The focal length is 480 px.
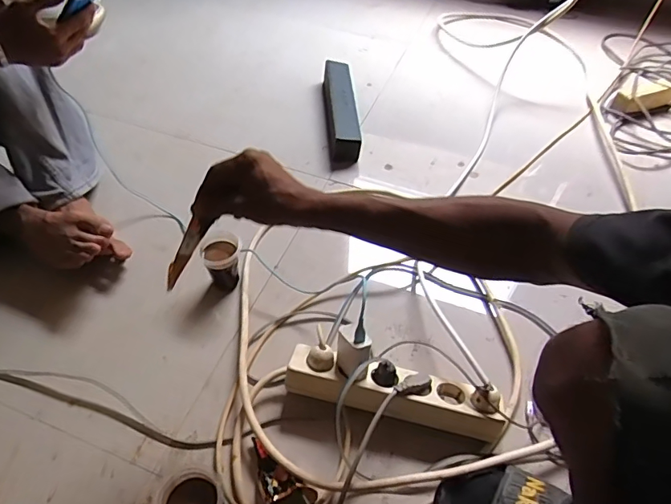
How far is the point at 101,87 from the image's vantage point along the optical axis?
117.1 cm

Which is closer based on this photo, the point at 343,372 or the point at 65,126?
the point at 343,372

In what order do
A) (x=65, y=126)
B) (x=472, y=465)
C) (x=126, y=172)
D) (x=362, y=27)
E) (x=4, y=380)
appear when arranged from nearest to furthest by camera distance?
(x=472, y=465)
(x=4, y=380)
(x=65, y=126)
(x=126, y=172)
(x=362, y=27)

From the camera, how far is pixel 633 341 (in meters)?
0.25

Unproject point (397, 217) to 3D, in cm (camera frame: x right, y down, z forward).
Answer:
(6.2, -3.5, 47.6)

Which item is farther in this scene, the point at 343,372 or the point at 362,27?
the point at 362,27

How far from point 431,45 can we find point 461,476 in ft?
3.74

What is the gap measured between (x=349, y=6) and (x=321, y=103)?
0.48 m

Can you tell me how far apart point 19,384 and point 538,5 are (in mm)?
1660

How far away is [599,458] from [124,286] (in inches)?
28.62

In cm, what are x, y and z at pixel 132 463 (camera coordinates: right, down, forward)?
(-26.0, 27.2, 61.5)

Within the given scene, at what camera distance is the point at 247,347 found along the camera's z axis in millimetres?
708

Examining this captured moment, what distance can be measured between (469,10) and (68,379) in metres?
1.44

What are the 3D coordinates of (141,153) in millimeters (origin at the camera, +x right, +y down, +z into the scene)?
(-436, -221, 1078)

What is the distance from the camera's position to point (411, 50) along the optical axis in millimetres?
1274

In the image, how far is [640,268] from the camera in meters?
0.33

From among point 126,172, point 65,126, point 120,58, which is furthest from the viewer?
point 120,58

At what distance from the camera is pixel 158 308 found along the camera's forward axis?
765mm

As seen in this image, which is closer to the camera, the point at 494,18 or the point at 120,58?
the point at 120,58

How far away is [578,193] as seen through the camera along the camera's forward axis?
0.99 metres

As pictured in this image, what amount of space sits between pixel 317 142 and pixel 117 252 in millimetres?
495

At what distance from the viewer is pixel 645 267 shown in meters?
0.32

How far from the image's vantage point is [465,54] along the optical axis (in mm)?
1270
